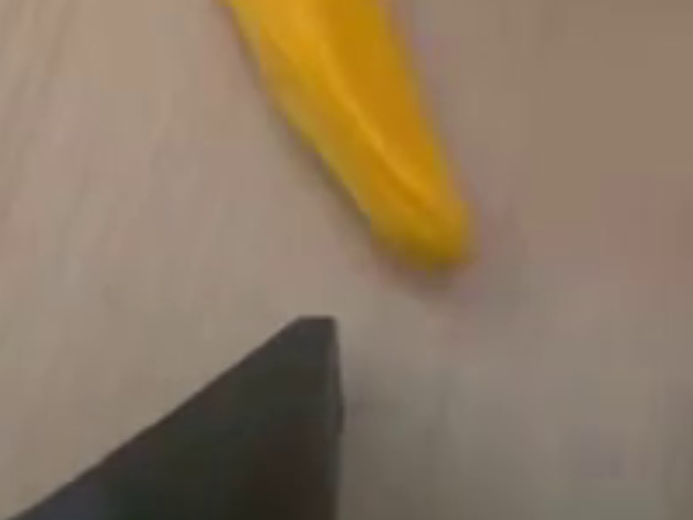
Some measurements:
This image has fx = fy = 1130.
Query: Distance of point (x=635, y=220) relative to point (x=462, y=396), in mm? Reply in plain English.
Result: Somewhere around 27 mm.
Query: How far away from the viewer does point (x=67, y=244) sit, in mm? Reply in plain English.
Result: I'd estimate 118 mm.
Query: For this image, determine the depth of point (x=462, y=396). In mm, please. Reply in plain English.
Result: It's about 113 mm away.
